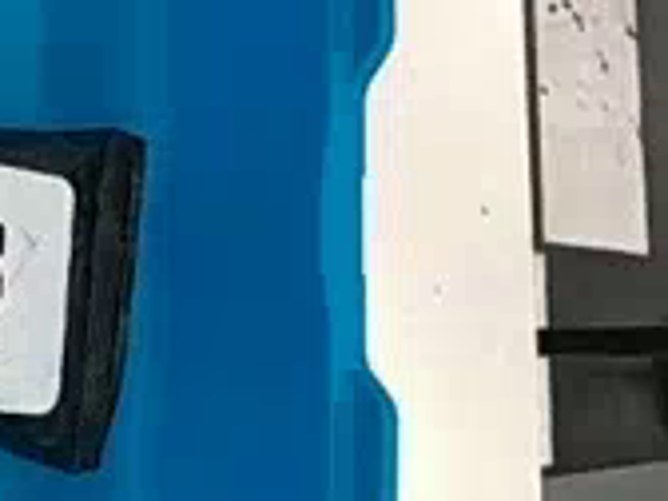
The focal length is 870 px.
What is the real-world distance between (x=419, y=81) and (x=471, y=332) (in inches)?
4.01

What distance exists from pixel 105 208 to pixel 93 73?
0.246 feet

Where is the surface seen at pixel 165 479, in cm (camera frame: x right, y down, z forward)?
(-4.7, 6.4, 23.7)

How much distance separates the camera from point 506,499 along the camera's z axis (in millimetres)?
371

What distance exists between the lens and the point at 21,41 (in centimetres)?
23.2

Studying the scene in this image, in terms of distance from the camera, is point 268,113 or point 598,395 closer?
point 268,113

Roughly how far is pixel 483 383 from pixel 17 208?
237mm

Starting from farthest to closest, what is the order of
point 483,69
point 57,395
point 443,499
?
point 483,69
point 443,499
point 57,395

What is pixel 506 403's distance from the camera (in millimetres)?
377

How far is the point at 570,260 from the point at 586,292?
81mm

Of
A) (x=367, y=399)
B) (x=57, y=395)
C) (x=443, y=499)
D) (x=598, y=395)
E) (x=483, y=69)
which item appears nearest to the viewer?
(x=57, y=395)

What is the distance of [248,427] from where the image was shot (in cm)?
22.2

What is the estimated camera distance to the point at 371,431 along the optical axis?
0.702 ft

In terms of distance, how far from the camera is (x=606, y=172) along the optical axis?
2.004 metres

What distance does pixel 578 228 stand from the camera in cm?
190.1

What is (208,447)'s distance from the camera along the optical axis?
0.229m

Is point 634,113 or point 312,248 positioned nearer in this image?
point 312,248

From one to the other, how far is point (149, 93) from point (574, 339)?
1.377 metres

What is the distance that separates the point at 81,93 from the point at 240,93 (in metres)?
0.048

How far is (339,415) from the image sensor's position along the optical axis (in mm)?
212

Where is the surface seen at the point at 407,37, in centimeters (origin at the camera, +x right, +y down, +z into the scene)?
(2.7, -8.3, 35.3)

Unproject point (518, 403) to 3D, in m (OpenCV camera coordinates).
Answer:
(0.074, 0.064, 0.383)
